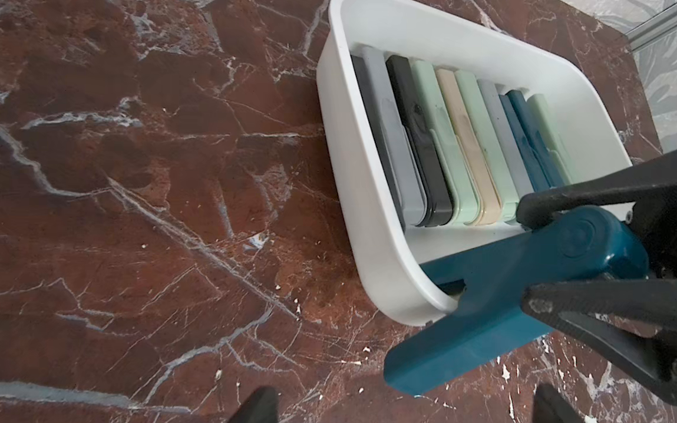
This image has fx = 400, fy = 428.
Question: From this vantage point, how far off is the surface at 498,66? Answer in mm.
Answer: 378 mm

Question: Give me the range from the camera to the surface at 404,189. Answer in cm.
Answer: 28.1 cm

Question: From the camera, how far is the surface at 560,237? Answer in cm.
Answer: 16.9 cm

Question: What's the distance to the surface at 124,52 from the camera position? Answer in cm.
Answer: 27.7 cm

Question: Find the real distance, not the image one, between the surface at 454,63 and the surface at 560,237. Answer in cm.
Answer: 24.2 cm

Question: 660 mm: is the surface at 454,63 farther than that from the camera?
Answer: no

